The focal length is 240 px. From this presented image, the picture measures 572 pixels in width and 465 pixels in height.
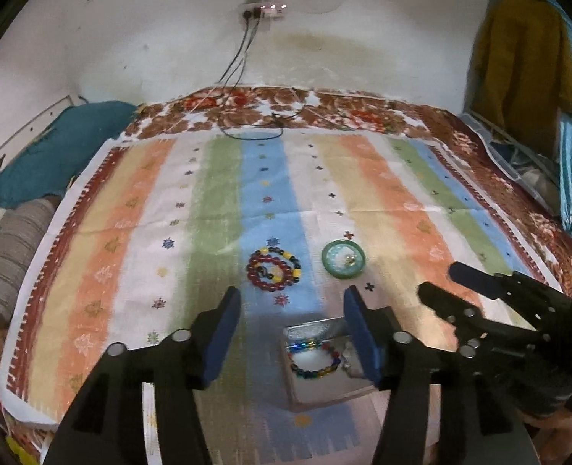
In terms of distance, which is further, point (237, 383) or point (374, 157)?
point (374, 157)

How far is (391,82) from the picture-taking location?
88.2 centimetres

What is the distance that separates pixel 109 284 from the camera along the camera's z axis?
1.010ft

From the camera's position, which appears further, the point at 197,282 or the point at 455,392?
the point at 197,282

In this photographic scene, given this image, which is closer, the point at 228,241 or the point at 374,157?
the point at 228,241

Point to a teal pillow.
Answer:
(59,150)

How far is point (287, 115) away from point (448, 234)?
0.68 meters

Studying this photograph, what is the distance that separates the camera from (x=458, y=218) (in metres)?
0.49

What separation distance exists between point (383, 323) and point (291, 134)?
72.2 centimetres

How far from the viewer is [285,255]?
38.9 cm

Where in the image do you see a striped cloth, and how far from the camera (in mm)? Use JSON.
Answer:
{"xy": [142, 227], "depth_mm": 404}

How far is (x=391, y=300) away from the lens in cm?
33.3

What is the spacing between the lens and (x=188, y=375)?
0.06m

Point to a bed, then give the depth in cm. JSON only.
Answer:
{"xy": [478, 142], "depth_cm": 82.8}

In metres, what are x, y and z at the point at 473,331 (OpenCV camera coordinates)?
(0.104, 0.055, 0.091)

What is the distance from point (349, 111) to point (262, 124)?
1.211ft

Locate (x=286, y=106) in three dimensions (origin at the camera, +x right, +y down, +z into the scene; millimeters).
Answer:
(0, -500, 835)

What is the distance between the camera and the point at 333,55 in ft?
2.61

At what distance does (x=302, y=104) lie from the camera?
0.84 metres

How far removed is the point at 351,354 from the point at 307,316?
0.270 feet

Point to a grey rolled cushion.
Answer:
(16, 258)
